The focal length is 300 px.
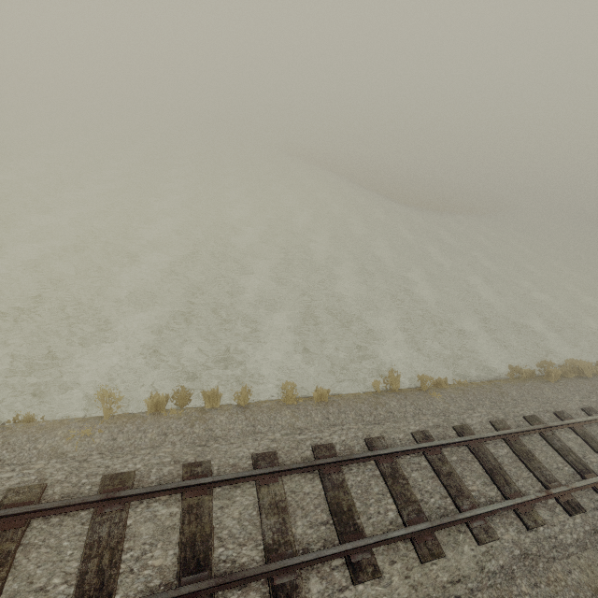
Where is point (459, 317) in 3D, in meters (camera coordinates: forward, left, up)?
(15.99, -8.57, -0.97)

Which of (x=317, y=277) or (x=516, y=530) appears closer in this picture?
(x=516, y=530)

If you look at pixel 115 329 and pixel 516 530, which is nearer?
pixel 516 530

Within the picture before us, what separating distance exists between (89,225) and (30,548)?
642 inches

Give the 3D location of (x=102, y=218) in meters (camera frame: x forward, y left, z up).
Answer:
(17.84, 11.74, 4.82)

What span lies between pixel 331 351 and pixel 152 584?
8.11m

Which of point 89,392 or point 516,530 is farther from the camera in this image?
point 89,392

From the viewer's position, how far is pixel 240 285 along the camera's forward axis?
564 inches

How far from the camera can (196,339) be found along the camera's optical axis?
35.0 feet

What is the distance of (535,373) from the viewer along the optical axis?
42.3 feet

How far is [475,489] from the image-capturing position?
7.02m

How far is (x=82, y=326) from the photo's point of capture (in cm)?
1023

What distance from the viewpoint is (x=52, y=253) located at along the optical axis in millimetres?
13703

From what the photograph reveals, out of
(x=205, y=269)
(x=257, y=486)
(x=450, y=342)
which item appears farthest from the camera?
(x=205, y=269)

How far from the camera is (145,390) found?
856 centimetres

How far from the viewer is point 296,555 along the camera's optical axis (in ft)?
17.2

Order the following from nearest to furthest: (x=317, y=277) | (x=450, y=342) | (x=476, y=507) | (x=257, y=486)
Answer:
(x=257, y=486) → (x=476, y=507) → (x=450, y=342) → (x=317, y=277)

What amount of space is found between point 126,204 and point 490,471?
23632 mm

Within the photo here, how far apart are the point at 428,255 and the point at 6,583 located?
25.2m
